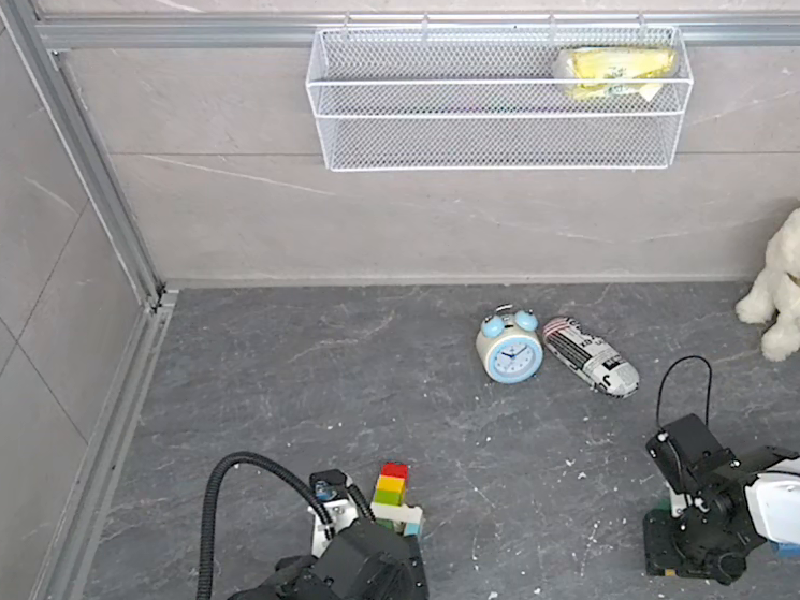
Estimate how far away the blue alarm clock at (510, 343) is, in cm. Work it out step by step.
Physical span ≈ 11.7 cm
Endpoints: (510, 302), (510, 384)
Span in the image = 384 - 302 = 82 px
Focal length ≈ 780 px
Distance = focal length · physical span / span in the image = 780 · 11.7 / 82 = 111.3 cm
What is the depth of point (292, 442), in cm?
104.6
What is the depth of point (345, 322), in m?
1.19
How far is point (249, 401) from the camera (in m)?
1.09
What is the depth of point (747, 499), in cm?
66.5
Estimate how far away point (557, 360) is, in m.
1.12
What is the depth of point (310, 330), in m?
1.18
